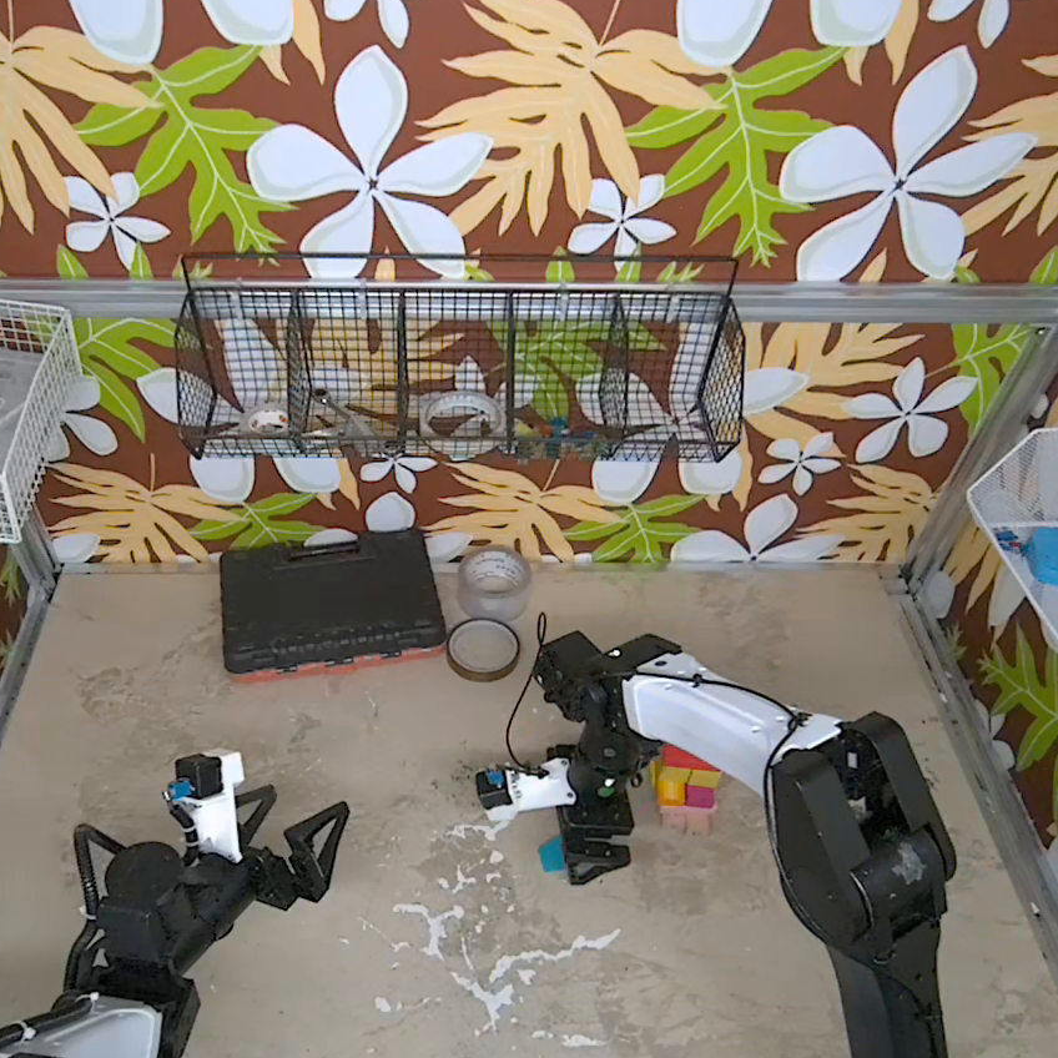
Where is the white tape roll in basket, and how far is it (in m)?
(449, 412), 0.998 m
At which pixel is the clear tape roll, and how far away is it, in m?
(494, 582), 1.213 m
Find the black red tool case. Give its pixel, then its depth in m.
(336, 604), 1.146 m
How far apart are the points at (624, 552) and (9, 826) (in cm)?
83.6
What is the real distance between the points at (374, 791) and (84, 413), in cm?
55.7
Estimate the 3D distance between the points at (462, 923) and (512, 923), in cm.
5.0
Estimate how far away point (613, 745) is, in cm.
82.1
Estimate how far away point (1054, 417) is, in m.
1.012
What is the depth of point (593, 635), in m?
1.159
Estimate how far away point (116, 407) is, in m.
1.072
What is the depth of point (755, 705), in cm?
64.9
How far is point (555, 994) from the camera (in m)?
0.876
